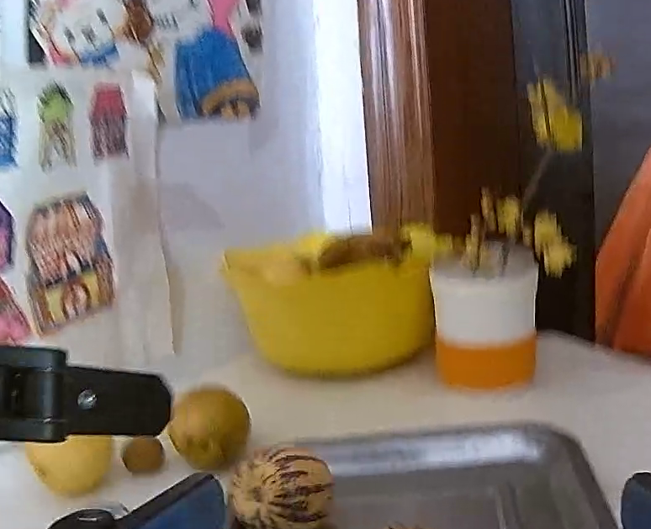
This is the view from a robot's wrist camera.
Query: Does pixel (648, 38) appear deeper in the image than the tray at (542, 505)?
Result: Yes
Query: I'd like the distance from the camera to pixel (370, 302). A rough figure will do.
Result: Approx. 48cm
Query: Need depth of pixel (316, 295) from the camera. A rough figure will do.
Result: Approx. 47cm
